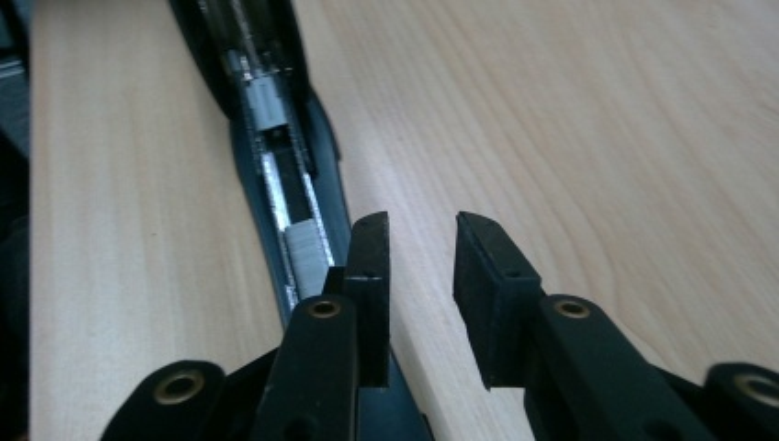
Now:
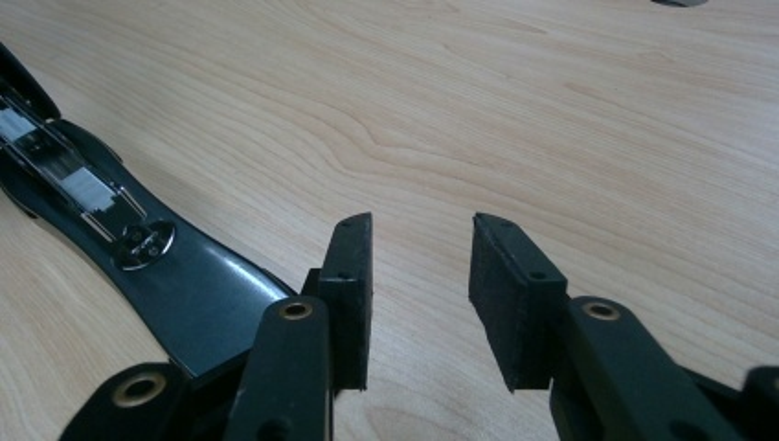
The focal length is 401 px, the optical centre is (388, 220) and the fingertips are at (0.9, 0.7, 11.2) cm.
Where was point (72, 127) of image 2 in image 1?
[314, 103]
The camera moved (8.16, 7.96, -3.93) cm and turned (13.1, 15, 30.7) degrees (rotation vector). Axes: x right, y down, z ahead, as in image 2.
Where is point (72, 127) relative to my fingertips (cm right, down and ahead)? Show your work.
In image 1: (314, 103)
Lens distortion: small
Without the rotation = (314, 103) rotated by (-13.1, -15, -30.7) degrees = (175, 274)
Shift in y = 274 − 127 = 147 px
Pixels from centre = 274 − 220 = 54 px
Depth = (focal length × move down − pixels from centre × move ahead) / shift = (401 × 7.96 − 54 × (-3.93)) / 147 = (3191.96 − (-212.22)) / 147 = 3404.18 / 147 = 23.2 cm
Right of the camera ≈ -18.5 cm
Down from the camera ≈ -5.4 cm
Offset = (right, down, depth) − fingertips = (-18.5, -5.4, 23.2) − (0.9, 0.7, 11.2) = (-19.4, -6.1, 12.0) cm
Between the fingers? no
